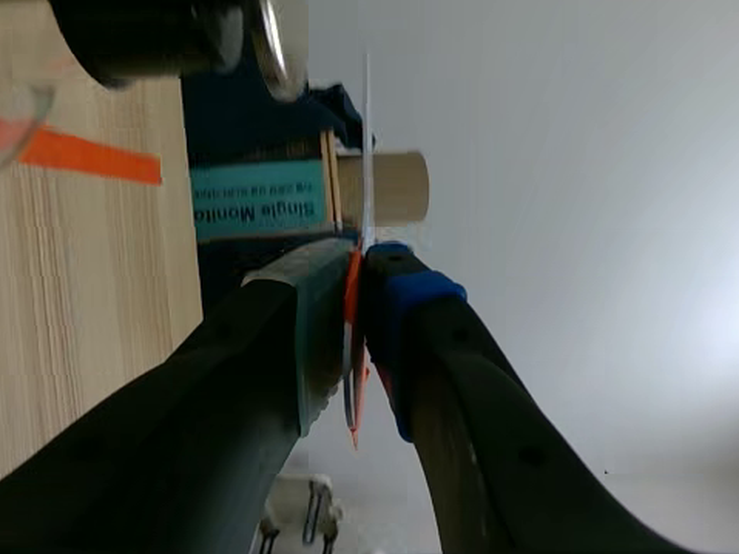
Prompt: The spot at pixel (36, 303) or the spot at pixel (577, 364): which one is farther away from the camera?
Response: My answer is the spot at pixel (577, 364).

Prompt: Is the spot at pixel (153, 266) nearer the camera than the spot at pixel (653, 337), or is it the reverse?
Response: The nearer one is the spot at pixel (153, 266).

Prompt: What's the z-distance of the spot at pixel (483, 252) from the camera? Give it in m. A rough figure will do.
Response: It's roughly 1.3 m from the lens.

Prompt: Can you tell how far the spot at pixel (685, 252) is from the camera? Give it in m. A rough figure will do.
Response: 1.3 m.

Prompt: How far does the spot at pixel (580, 255) lie from the point of view of this shot? Give it in m. A rough figure will do.
Response: The camera is 1.3 m from the spot at pixel (580, 255).

Prompt: Report the point-to-point distance between the spot at pixel (577, 364) and the spot at pixel (580, 255). Give it in m. A rough figure will do.
Response: My estimate is 0.5 m.

Prompt: Not the pixel distance, the real one: how far is the spot at pixel (685, 252) from the spot at pixel (153, 266)? Give it in m. A rough figure will do.
Response: Around 1.3 m, point to point.

